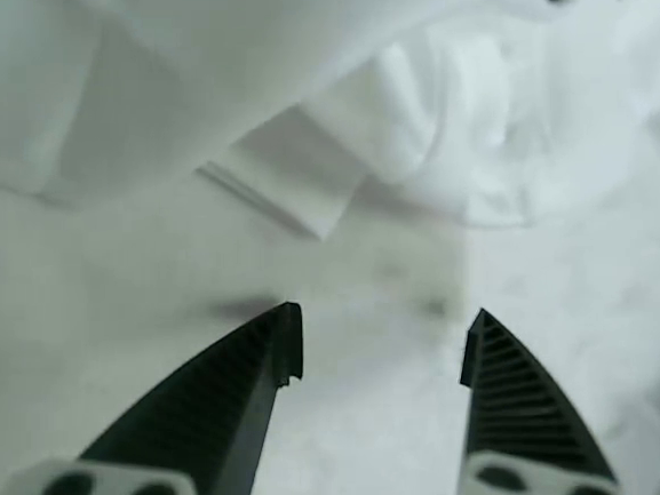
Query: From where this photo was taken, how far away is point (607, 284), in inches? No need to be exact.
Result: 5 inches
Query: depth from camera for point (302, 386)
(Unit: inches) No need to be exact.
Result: 5 inches
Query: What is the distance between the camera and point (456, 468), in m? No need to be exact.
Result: 0.14 metres
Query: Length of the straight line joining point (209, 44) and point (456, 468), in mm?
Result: 121 millimetres
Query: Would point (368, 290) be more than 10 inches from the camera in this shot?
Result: no
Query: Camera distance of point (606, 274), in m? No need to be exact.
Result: 0.13 metres
